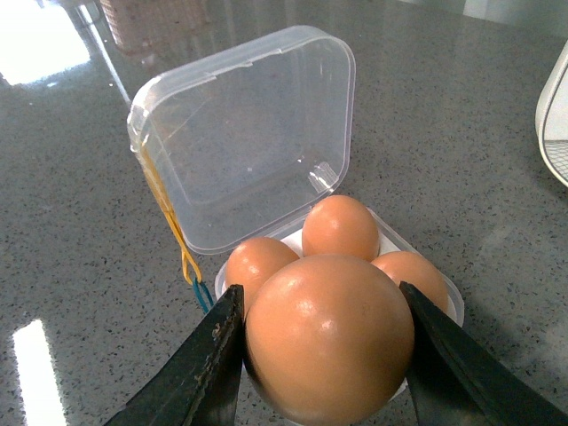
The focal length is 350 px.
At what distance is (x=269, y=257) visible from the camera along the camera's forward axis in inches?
6.68

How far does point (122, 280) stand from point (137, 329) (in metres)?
0.044

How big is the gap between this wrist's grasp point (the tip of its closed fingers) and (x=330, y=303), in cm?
2.4

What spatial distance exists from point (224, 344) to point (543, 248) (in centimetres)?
22.5

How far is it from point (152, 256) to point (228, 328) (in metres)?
0.197

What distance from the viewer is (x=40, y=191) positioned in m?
0.332

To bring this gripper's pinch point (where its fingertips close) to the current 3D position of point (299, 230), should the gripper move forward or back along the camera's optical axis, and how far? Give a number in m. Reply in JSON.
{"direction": "forward", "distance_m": 0.103}

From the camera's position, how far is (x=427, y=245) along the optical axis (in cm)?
23.2

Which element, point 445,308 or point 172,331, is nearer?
point 445,308

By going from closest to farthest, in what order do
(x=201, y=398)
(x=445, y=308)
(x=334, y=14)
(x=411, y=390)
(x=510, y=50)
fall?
(x=201, y=398), (x=411, y=390), (x=445, y=308), (x=510, y=50), (x=334, y=14)

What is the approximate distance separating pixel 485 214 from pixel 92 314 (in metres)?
0.273

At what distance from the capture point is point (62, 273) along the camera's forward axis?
10.12 inches

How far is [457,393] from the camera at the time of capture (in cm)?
6.8

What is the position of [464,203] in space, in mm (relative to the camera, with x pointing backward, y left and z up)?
(-251, -129, 10)

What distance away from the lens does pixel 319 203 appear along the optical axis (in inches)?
7.43

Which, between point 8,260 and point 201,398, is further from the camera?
point 8,260

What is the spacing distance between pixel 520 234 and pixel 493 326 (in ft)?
0.238

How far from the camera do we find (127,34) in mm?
637

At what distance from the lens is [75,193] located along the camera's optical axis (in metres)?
0.322

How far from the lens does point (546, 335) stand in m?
0.183

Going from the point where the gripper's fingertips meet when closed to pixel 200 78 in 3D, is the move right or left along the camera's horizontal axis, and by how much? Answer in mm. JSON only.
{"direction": "left", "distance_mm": 40}

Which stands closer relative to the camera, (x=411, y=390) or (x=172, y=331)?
(x=411, y=390)

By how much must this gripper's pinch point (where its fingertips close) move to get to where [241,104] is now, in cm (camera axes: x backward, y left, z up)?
(-6.2, 2.8, 7.5)

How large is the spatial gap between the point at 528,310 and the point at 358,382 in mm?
170

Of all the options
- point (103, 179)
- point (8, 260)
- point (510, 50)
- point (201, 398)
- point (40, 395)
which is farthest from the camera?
point (510, 50)

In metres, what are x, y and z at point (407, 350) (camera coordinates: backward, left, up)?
(-0.080, -0.028, -0.030)

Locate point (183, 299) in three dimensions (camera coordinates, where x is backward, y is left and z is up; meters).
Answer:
(-0.227, 0.065, -0.053)
